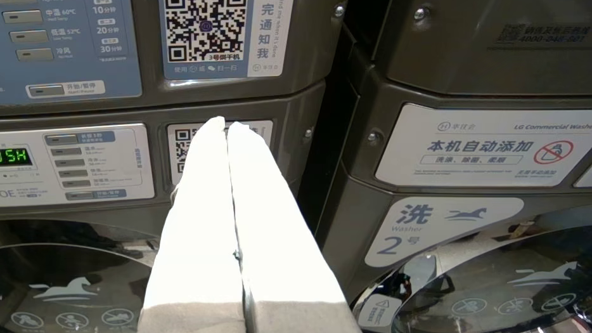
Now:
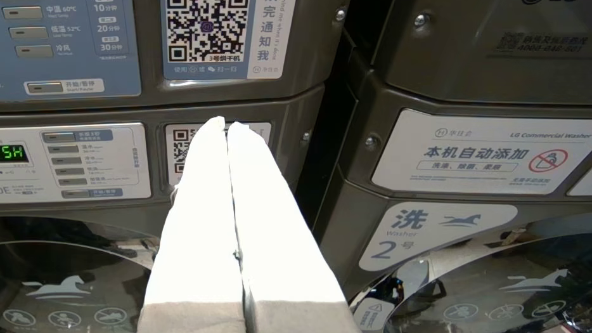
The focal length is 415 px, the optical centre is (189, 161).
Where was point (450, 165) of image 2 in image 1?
[454, 159]
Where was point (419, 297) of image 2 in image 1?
[427, 292]
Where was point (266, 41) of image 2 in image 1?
[265, 39]
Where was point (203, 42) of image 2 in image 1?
[202, 41]
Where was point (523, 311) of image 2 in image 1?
[533, 305]
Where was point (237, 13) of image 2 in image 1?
[235, 11]
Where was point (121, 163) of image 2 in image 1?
[124, 164]
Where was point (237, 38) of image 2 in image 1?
[236, 36]
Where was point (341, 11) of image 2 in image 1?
[340, 7]
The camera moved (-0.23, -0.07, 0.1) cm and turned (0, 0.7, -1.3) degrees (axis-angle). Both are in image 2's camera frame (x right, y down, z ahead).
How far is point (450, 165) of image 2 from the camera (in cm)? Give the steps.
In image 1: (454, 159)
Lens distortion: small
Corrected for the turn = (454, 159) rotated by (0, -0.7, 1.3) degrees = (447, 165)
Shift in x = 447 - 450 = -3 px, too small to triangulate
Depth by eye ≈ 42.0 cm
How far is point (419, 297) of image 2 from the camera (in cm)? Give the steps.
In image 1: (427, 292)
Lens distortion: small
Corrected for the turn = (427, 292) rotated by (0, -0.7, 1.3) degrees = (417, 296)
Shift in x = 417 - 419 = -2 px, too small to triangulate
Depth by eye ≈ 64.9 cm
